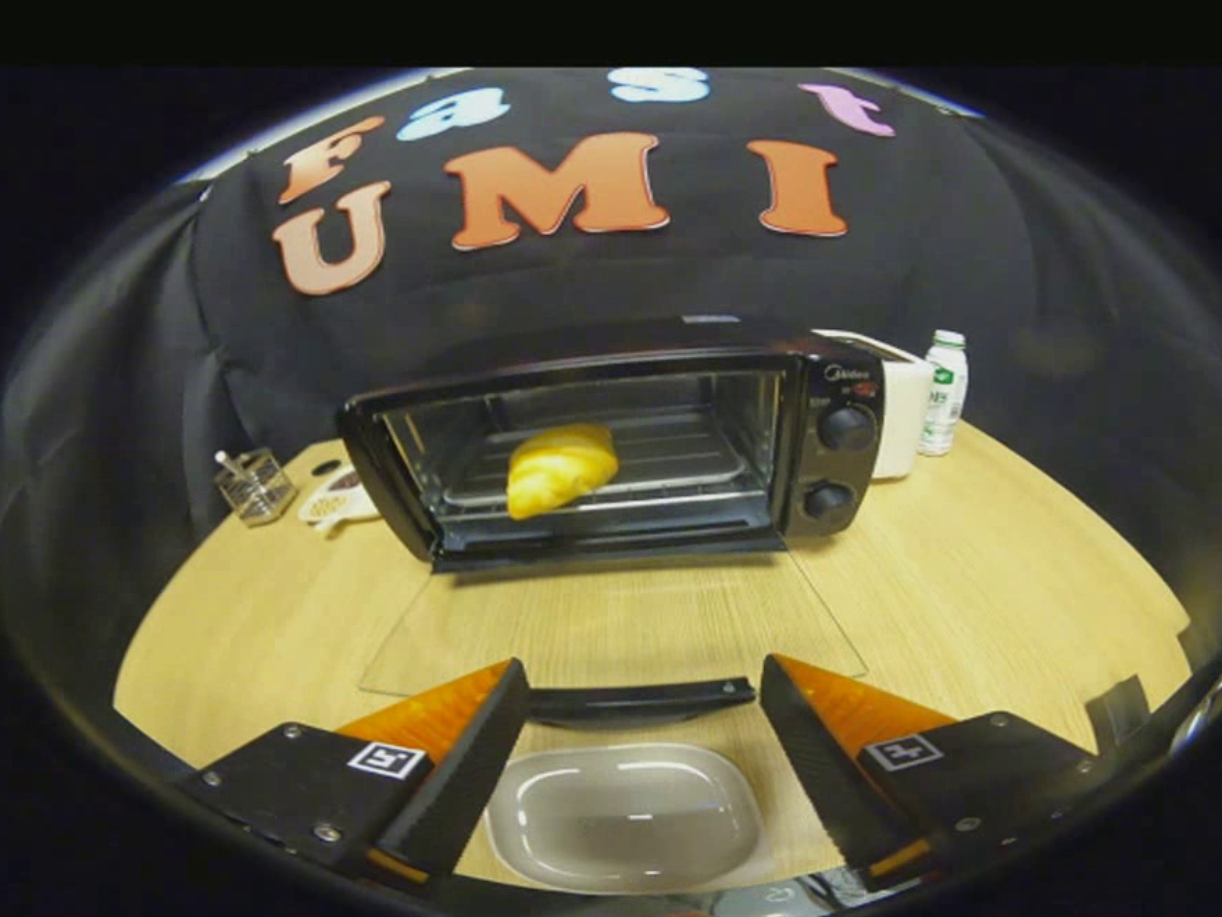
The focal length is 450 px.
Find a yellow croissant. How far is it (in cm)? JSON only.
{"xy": [565, 460], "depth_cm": 30.5}
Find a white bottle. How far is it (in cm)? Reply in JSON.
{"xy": [947, 363], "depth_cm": 40.1}
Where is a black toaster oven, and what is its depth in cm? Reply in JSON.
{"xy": [738, 405], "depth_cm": 38.1}
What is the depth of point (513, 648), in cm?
29.1
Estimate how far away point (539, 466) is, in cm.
30.3
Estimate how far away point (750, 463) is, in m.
0.36
